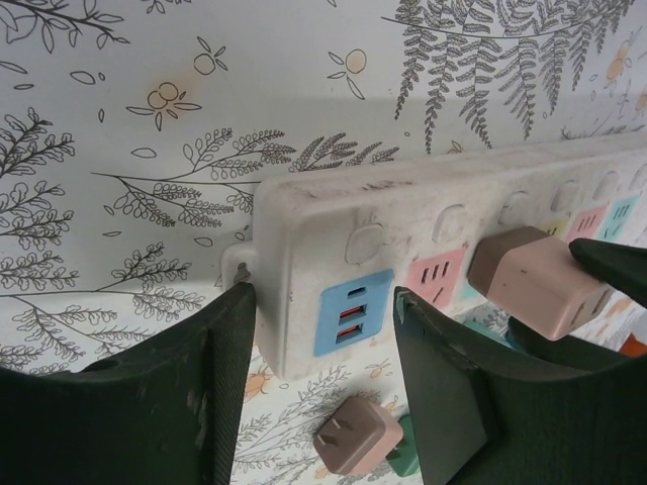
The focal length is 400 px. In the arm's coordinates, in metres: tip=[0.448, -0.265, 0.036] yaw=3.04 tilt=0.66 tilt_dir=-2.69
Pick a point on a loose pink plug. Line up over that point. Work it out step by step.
Loose pink plug: pixel (356, 434)
Where the gripper would land: (322, 293)
Error right in the picture ≈ 0.027 m
Error up in the picture ≈ -0.122 m
Picture right, in the arm's axes = (cos(yaw), sin(yaw)) = (cos(3.04), sin(3.04)) = (-0.995, 0.101)
Picture up, in the arm's axes = (-sin(yaw), cos(yaw)) = (-0.101, -0.995)
Move = error right × picture right + error up × picture up = 0.027 × (-0.995, 0.101) + (-0.122) × (-0.101, -0.995) = (-0.015, 0.124) m
Target = tip + move = (0.448, -0.265) + (-0.015, 0.124) = (0.433, -0.141) m
Length of the move = √((-0.015)² + 0.124²) = 0.125 m
Lined up already (within 0.02 m)? 0.125 ≥ 0.02, so no
